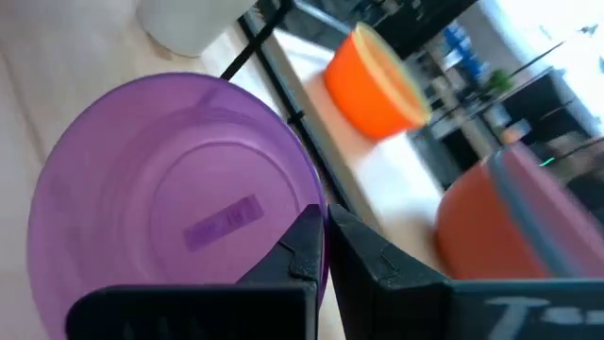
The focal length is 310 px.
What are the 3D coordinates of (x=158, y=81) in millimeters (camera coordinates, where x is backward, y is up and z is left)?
(-119, 35, 54)

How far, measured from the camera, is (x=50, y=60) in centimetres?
27.6

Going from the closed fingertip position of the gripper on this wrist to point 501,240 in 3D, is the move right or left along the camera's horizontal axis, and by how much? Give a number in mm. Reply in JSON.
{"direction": "right", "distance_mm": 133}

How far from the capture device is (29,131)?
0.772 feet

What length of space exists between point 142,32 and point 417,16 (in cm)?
399.3

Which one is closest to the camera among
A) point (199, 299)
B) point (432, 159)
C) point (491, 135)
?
point (199, 299)

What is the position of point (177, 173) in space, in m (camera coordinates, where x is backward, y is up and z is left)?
(-0.138, -0.001, 0.054)

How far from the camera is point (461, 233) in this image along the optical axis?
0.803 ft

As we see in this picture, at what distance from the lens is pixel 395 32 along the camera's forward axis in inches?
149.02

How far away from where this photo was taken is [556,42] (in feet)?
10.400

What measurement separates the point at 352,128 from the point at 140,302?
268 mm

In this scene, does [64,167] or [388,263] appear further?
[64,167]

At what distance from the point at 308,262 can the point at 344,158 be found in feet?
0.614

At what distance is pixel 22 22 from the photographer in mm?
277

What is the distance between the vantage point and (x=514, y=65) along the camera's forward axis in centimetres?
340.5

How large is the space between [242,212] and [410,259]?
0.084 meters

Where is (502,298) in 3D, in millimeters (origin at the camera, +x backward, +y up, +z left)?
(-35, -15, -24)

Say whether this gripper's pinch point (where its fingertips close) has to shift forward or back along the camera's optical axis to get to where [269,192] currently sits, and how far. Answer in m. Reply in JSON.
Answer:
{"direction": "forward", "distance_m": 0.024}

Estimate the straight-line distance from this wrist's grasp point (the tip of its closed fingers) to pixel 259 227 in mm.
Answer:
39

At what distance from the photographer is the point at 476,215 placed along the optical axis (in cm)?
23.5

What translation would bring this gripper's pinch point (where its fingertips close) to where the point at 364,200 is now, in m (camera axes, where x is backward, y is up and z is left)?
(-0.130, -0.005, -0.041)

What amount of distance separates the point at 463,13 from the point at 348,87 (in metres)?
4.388

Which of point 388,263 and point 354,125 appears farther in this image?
point 354,125

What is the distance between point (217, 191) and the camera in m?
0.137

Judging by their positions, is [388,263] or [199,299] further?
[388,263]

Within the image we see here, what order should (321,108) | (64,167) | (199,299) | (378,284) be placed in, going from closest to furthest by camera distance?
(199,299)
(378,284)
(64,167)
(321,108)

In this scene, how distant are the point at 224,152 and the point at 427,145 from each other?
10.529ft
